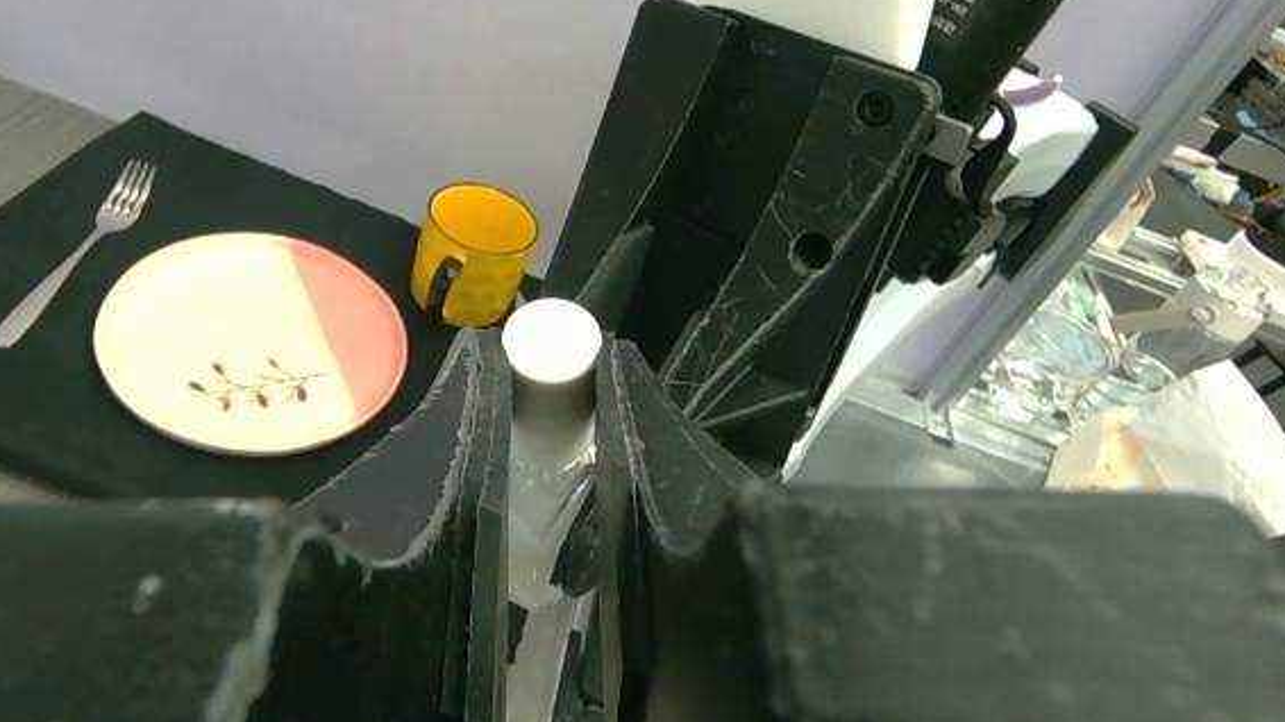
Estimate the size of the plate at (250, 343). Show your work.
True span ~ 20.7 cm
Opposite edges: (94, 345), (407, 345)
Apparent span = 407 - 94 = 313 px
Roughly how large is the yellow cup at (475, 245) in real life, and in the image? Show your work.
True span ~ 10.9 cm
Opposite edges: (454, 322), (492, 189)
Apparent span = sqrt((492 - 454)**2 + (322 - 189)**2) = 138 px
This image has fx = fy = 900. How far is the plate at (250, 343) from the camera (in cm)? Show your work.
Depth = focal length * true span / apparent span = 900 * 20.7 / 313 = 59.5 cm
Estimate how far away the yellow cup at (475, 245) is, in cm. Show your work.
Depth = focal length * true span / apparent span = 900 * 10.9 / 138 = 71.1 cm
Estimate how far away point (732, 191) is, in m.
0.211
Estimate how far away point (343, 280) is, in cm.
69.3
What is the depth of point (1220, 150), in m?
0.762
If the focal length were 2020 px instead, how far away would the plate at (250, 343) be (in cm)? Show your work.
Depth = focal length * true span / apparent span = 2020 * 20.7 / 313 = 133.6 cm
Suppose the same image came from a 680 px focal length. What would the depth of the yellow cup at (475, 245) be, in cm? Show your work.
Depth = focal length * true span / apparent span = 680 * 10.9 / 138 = 53.7 cm
